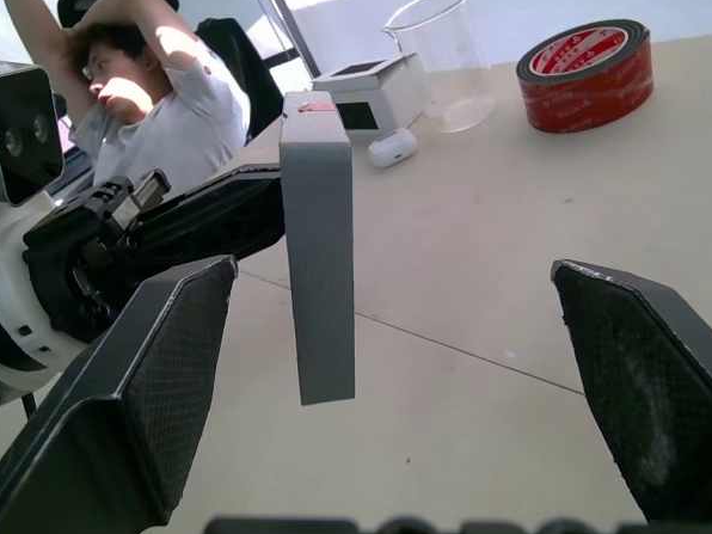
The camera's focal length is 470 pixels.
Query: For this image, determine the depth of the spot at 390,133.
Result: 524 mm
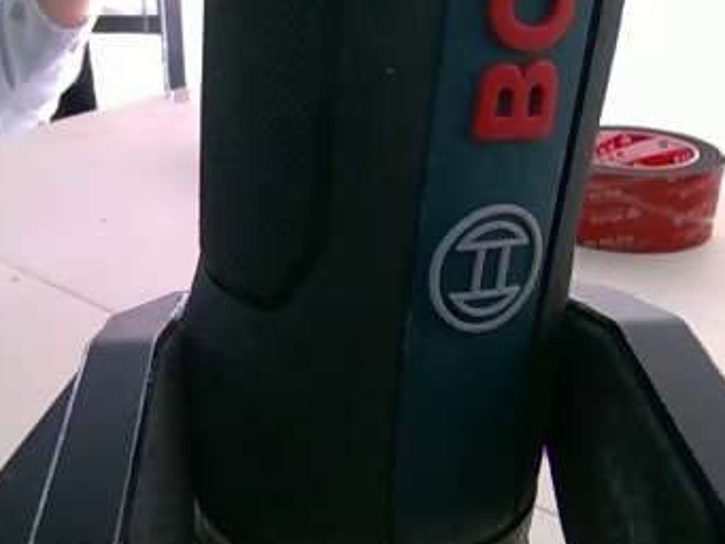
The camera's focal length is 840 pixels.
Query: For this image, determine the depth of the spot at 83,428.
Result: 67 mm
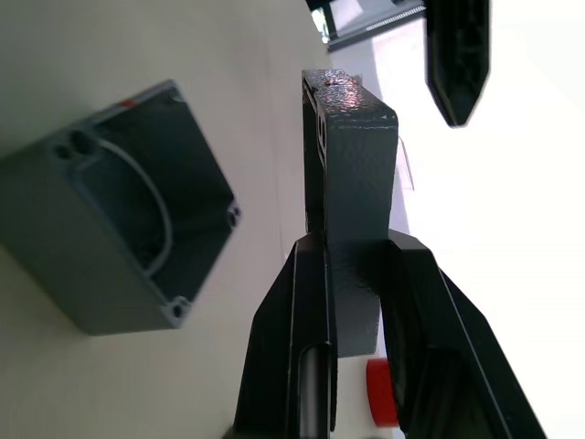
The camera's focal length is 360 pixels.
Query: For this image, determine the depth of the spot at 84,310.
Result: 129 mm
